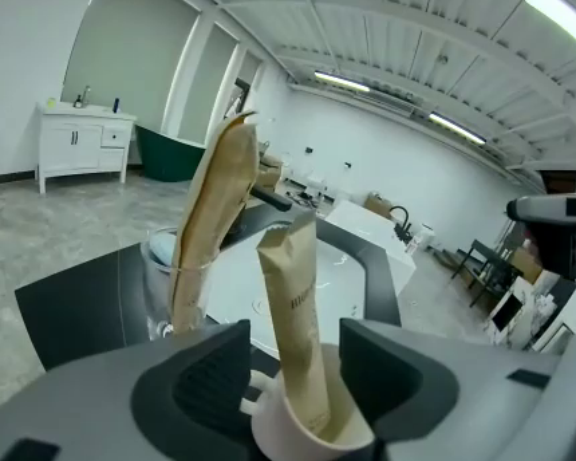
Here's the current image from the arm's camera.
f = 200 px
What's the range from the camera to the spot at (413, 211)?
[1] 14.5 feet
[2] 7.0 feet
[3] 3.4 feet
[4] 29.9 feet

1

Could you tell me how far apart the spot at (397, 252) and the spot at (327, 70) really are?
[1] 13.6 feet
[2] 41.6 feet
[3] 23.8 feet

1

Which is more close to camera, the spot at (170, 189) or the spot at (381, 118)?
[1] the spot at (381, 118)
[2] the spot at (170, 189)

2

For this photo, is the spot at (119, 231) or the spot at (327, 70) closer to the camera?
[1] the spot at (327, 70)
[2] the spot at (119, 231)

2

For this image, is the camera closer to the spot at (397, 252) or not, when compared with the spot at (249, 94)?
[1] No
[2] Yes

2

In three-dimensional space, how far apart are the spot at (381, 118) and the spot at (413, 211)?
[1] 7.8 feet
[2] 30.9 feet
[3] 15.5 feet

1

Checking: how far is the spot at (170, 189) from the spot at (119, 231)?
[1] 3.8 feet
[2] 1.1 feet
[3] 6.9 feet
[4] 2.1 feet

1

